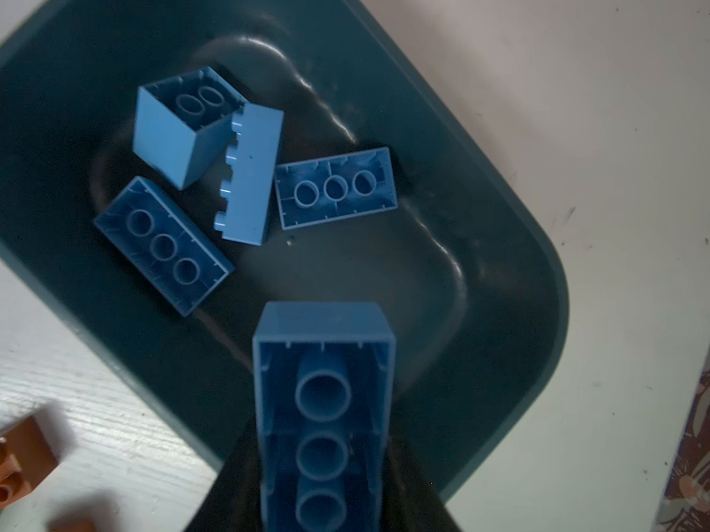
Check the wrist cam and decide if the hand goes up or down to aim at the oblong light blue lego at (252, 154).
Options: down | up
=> up
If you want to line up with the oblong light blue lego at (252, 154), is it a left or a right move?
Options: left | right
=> left
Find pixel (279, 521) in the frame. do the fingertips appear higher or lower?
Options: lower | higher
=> higher
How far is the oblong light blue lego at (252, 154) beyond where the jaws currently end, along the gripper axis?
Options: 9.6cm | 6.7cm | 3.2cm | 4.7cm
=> 9.6cm
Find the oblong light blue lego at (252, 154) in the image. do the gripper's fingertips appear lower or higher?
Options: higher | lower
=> lower
